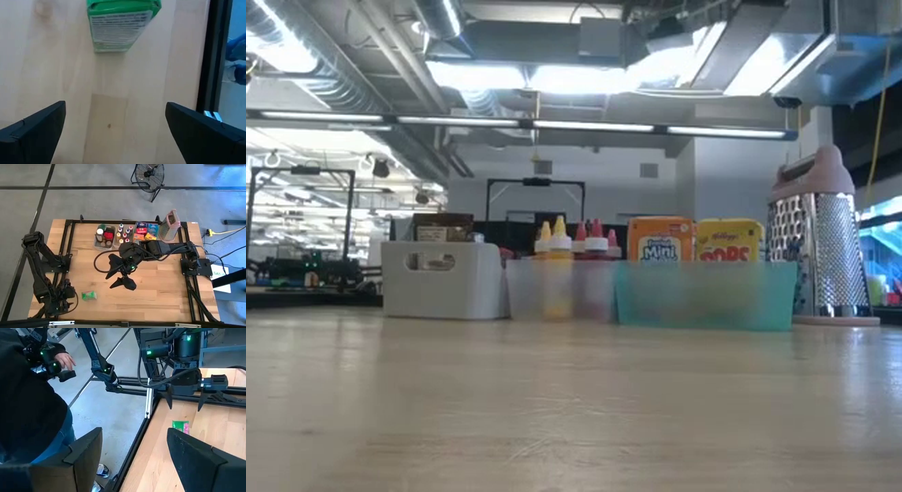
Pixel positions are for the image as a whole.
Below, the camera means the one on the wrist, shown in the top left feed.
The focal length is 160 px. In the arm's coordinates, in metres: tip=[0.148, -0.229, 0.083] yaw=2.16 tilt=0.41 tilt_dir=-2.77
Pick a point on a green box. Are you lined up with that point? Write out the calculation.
Green box: at (123, 20)
Spot straight below the gripper: (102, 99)
Gap right in the picture ≈ 0.003 m
Gap up in the picture ≈ 0.055 m
Picture right, in the arm's axes = (cos(yaw), sin(yaw)) = (cos(2.16), sin(2.16)) = (-0.556, 0.831)
Picture up, in the arm's axes = (-sin(yaw), cos(yaw)) = (-0.831, -0.556)
Move = gap right × picture right + gap up × picture up = 0.003 × (-0.556, 0.831) + 0.055 × (-0.831, -0.556) = (-0.047, -0.028) m
Goal = tip + move = (0.148, -0.229) + (-0.047, -0.028) = (0.101, -0.257) m
Distance to move = √((-0.047)² + (-0.028)²) = 0.055 m
Lined up (within 0.02 m)? 0.055 ≥ 0.02, so no
